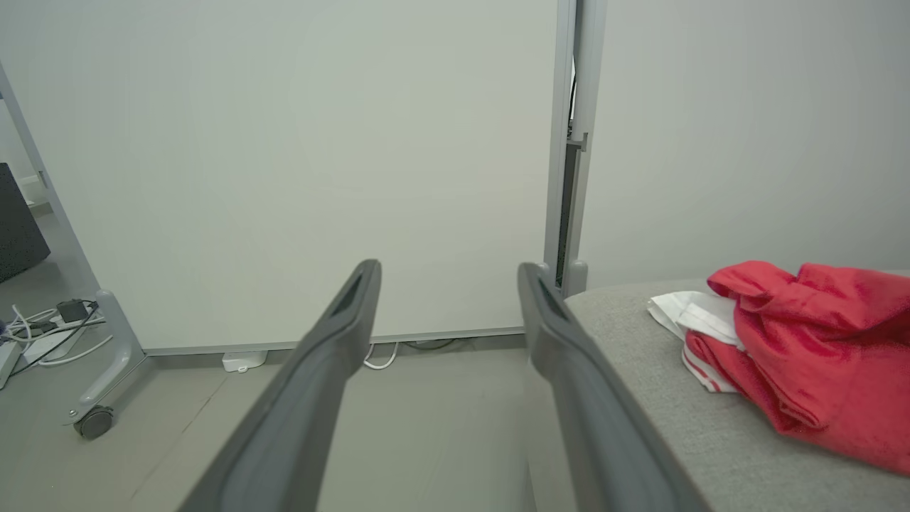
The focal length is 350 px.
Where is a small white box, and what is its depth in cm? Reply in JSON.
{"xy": [244, 360], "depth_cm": 83.1}
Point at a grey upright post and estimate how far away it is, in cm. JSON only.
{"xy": [559, 144], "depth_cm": 63.0}
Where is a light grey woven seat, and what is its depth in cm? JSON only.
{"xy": [711, 441], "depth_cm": 23.2}
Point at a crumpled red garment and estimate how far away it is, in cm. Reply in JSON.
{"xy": [817, 340], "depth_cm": 21.7}
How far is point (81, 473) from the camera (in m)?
0.596
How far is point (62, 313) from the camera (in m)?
1.013
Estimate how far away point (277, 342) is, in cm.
79.6
